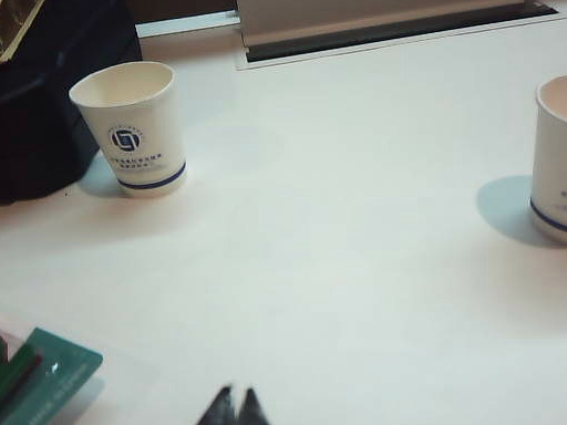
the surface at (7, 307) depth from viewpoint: 0.32 metres.
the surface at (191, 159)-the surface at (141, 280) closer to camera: The surface at (141, 280).
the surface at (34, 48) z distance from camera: 0.42 metres.
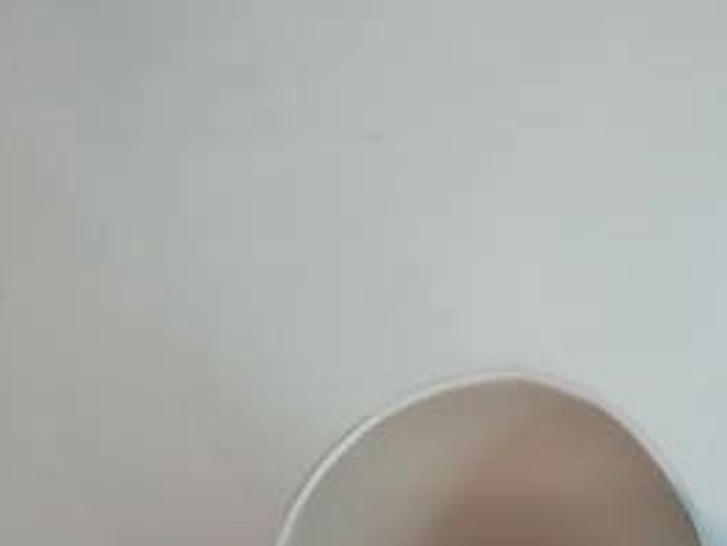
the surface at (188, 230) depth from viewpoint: 0.34 metres.
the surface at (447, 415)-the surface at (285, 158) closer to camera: The surface at (447, 415).
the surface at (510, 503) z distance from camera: 0.25 metres.
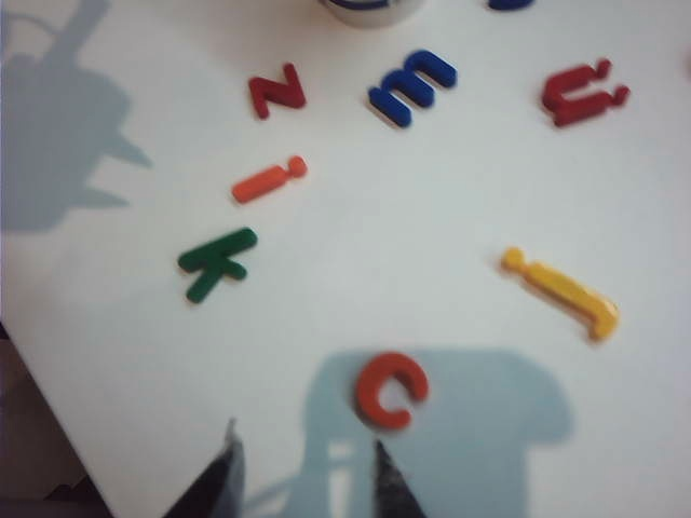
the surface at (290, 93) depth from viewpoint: 0.22 metres.
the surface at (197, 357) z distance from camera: 0.18 metres.
